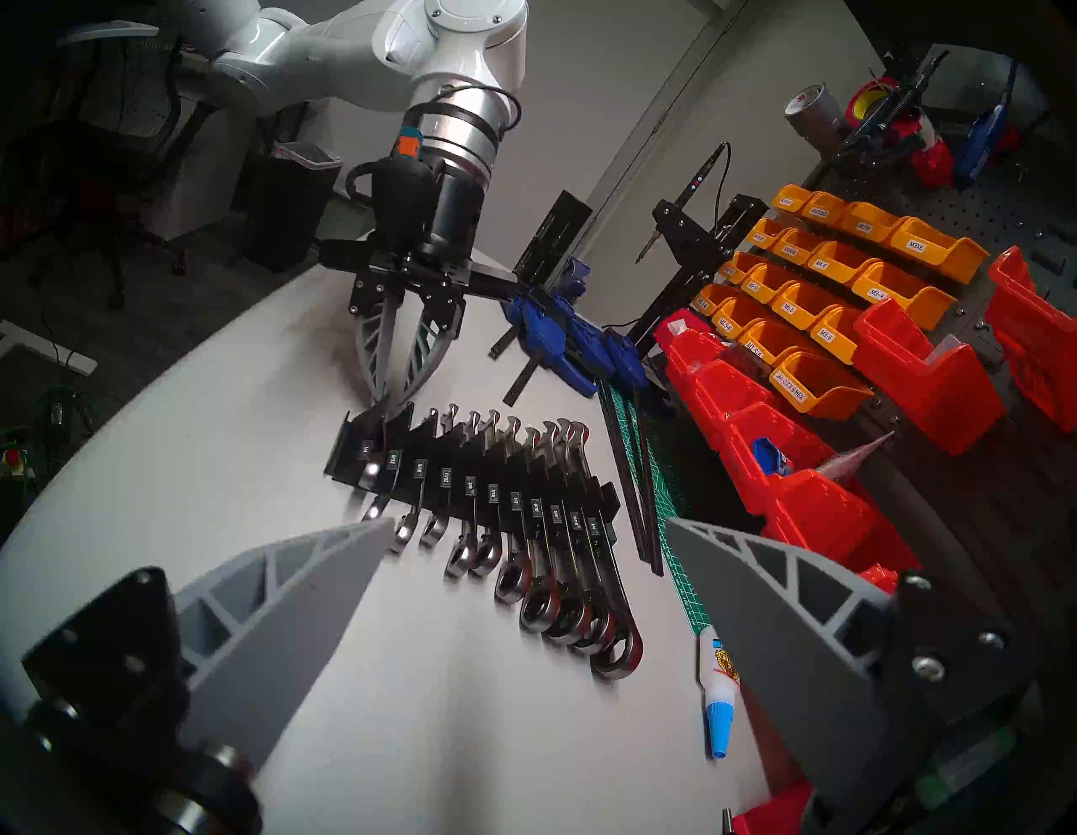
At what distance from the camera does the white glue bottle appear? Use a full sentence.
As far as I can tell, the white glue bottle is 276 mm from the camera.
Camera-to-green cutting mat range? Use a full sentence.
The camera sees the green cutting mat at a depth of 493 mm.
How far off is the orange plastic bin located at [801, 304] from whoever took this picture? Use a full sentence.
The depth at the orange plastic bin located at [801, 304] is 567 mm.
